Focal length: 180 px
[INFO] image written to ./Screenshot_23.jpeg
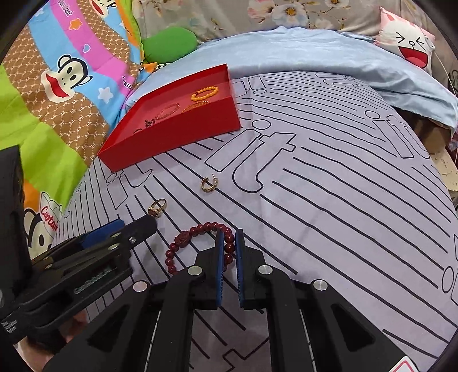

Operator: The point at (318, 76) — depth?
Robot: 0.290 metres
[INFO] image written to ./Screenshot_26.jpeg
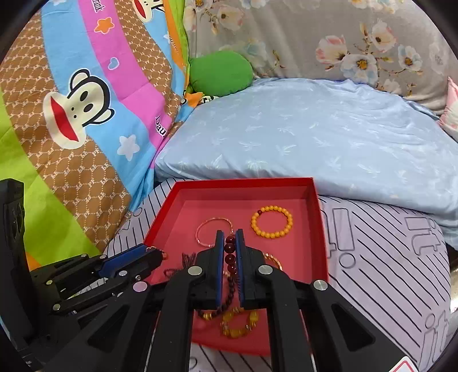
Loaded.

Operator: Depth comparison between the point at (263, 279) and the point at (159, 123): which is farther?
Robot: The point at (159, 123)
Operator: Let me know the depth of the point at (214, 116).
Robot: 0.560 metres
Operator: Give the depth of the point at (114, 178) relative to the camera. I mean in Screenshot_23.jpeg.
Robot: 0.263 metres
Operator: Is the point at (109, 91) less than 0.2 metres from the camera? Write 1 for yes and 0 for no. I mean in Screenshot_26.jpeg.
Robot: 0
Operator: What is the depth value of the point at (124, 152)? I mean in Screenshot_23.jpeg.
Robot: 0.239 metres
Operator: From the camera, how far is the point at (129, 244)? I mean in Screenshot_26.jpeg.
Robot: 0.289 metres
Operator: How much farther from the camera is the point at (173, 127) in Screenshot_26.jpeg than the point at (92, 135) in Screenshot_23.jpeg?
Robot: 0.165 metres
